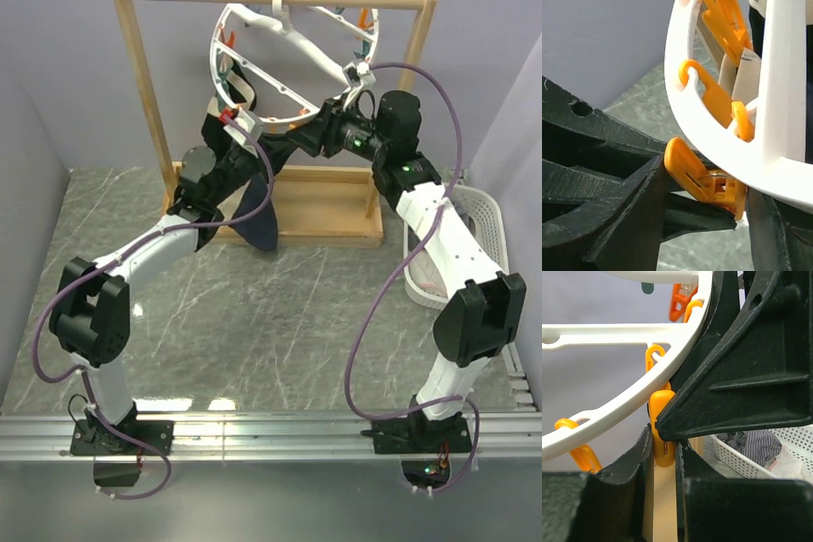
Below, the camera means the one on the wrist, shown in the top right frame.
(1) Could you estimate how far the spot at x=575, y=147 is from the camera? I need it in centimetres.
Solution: Approximately 16.8cm.
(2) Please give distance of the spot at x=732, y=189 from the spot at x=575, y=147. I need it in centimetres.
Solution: Approximately 7.5cm.
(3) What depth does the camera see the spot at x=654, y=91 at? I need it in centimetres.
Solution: Approximately 79.8cm.
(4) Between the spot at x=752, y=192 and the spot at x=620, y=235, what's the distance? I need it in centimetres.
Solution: Approximately 5.5cm.
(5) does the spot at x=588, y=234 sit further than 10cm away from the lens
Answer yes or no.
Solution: No.
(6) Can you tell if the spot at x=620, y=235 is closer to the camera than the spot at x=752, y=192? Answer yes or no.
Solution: Yes.
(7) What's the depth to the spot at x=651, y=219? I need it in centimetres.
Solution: Approximately 12.1cm.
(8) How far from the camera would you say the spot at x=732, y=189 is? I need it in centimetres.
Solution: Approximately 13.8cm.
